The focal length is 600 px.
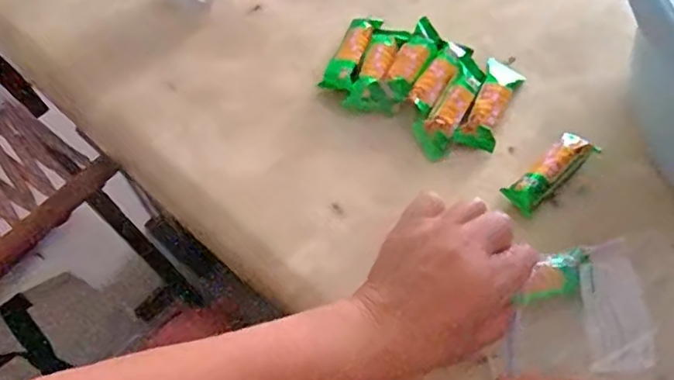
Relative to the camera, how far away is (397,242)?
361mm

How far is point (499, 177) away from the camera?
464 millimetres

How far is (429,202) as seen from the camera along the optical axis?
373mm

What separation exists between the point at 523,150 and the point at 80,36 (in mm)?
524

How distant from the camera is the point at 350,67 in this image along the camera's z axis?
1.622 ft

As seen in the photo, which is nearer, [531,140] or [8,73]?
[531,140]

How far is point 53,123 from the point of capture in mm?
797

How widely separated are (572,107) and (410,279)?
0.847 feet

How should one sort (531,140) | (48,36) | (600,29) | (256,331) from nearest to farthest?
(256,331), (531,140), (600,29), (48,36)

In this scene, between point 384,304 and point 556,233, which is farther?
point 556,233

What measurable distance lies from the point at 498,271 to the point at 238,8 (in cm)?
35.9

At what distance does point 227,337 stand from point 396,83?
0.244 m

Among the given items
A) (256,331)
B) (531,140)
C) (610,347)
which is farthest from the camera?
(531,140)

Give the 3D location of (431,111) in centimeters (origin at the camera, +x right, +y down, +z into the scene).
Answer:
(7.4, -6.2, 46.8)

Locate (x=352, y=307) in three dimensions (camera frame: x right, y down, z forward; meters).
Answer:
(0.009, 0.068, 0.348)

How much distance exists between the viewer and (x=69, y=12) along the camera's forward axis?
2.200 feet

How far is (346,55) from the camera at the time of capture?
0.499 m

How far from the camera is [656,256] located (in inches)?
16.75

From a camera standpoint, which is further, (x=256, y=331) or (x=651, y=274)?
(x=651, y=274)

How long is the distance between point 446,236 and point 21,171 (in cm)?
48.6

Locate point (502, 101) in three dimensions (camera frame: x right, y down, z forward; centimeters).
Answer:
(13.0, -6.9, 47.1)

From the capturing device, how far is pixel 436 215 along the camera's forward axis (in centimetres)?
36.3

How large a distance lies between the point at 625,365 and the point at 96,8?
640 millimetres
